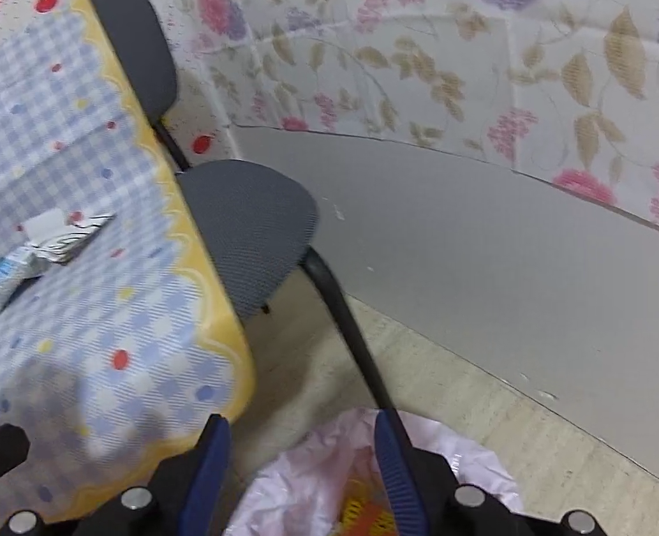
- shallower of the surface at x=129, y=81 and the surface at x=295, y=382: the surface at x=129, y=81
- lens-to-surface at x=217, y=234 distance: 31.7 centimeters
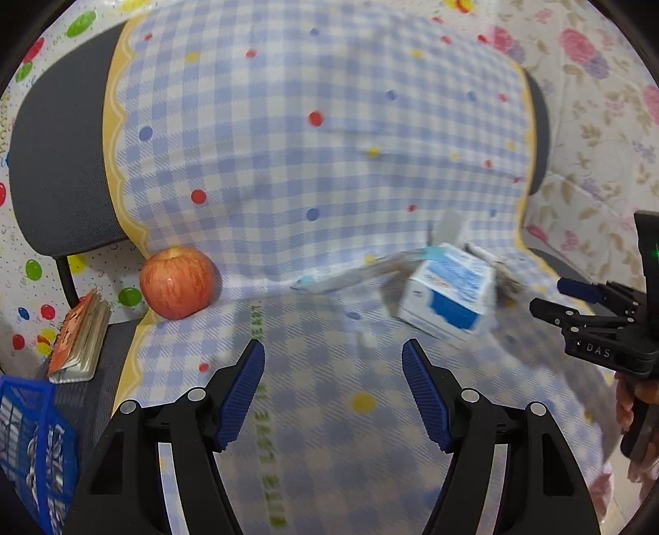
- shallower of the surface at x=247, y=370 and the surface at x=202, y=131: the surface at x=247, y=370
- lens-to-surface at x=308, y=440 distance: 13.3 centimeters
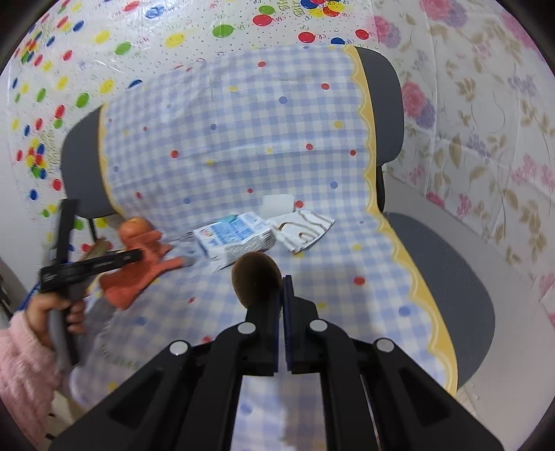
- shallower of the surface at x=116, y=140 and the surface at x=420, y=291: the surface at x=420, y=291
- lens-to-surface at x=346, y=211 distance: 39.7 centimeters
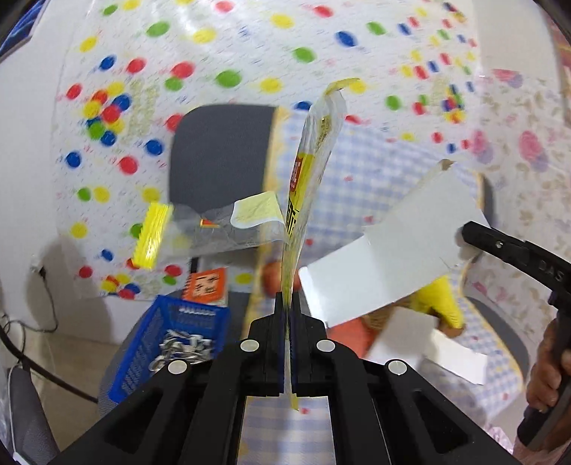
- shallower of the surface at x=100, y=151 and the surface at x=295, y=413: the surface at x=295, y=413
- lens-to-surface at x=462, y=178 distance: 46.1 centimeters
